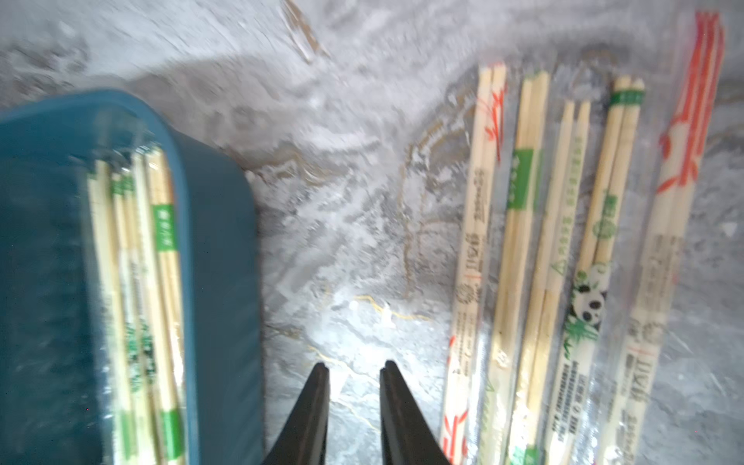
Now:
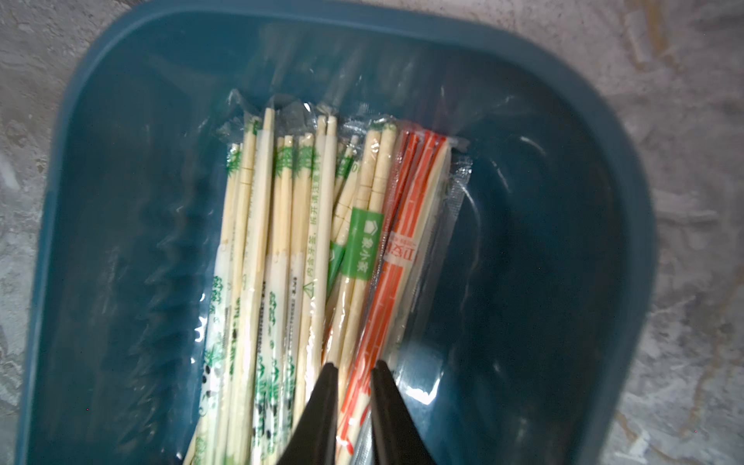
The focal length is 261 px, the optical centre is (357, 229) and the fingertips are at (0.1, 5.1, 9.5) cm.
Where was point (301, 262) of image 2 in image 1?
[137, 252]
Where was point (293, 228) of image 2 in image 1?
[128, 232]
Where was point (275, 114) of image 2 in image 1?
[106, 163]
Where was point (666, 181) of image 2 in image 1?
[344, 128]
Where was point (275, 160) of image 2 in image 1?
[111, 191]
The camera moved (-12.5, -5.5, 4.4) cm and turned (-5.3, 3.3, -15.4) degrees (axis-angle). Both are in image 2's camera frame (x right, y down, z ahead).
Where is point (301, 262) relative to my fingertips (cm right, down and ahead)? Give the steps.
In image 1: (137, 252)
Lens distortion: small
Corrected for the turn = (137, 252) rotated by (5.3, -3.3, 15.4) degrees = (114, 164)
Disparity in x = 114 − 301 = -187 px
Pixels from centre = 114 − 357 = -243 px
Depth = (focal length × move right − pixels from centre × move ahead) ÷ disparity = (261 × (-12.5) − (-243) × 4.4) ÷ (-187) = (-3262.5 − (-1069.2)) ÷ (-187) = -2193.3 ÷ (-187) = 11.7 cm
Right of the camera = (x − centre x) × depth ÷ focal length = (301 − 357) × 11.7 ÷ 261 = -2.5 cm
Down from the camera = (y − centre y) × depth ÷ focal length = (262 − 229) × 11.7 ÷ 261 = 1.5 cm
Offset = (right, down, depth) − fingertips = (-2.5, 1.5, 11.7) − (0.1, 5.1, 9.5) = (-2.6, -3.6, 2.2) cm
If I closed now, would that point be between the fingertips? no
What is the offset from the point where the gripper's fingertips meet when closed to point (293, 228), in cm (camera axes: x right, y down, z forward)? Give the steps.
In image 1: (128, 232)
Lens distortion: small
Corrected for the turn = (128, 232) rotated by (5.3, -3.3, 15.4) degrees = (108, 140)
Disparity in x = 108 − 293 = -185 px
Pixels from centre = 108 − 357 = -249 px
Depth = (focal length × move right − pixels from centre × move ahead) ÷ disparity = (261 × (-12.5) − (-249) × 4.4) ÷ (-185) = (-3262.5 − (-1095.6)) ÷ (-185) = -2166.9 ÷ (-185) = 11.7 cm
Right of the camera = (x − centre x) × depth ÷ focal length = (293 − 357) × 11.7 ÷ 261 = -2.9 cm
Down from the camera = (y − centre y) × depth ÷ focal length = (228 − 229) × 11.7 ÷ 261 = 0.0 cm
Offset = (right, down, depth) − fingertips = (-2.9, 0.0, 11.7) − (0.1, 5.1, 9.5) = (-3.0, -5.1, 2.2) cm
If I closed now, would that point be between the fingertips? no
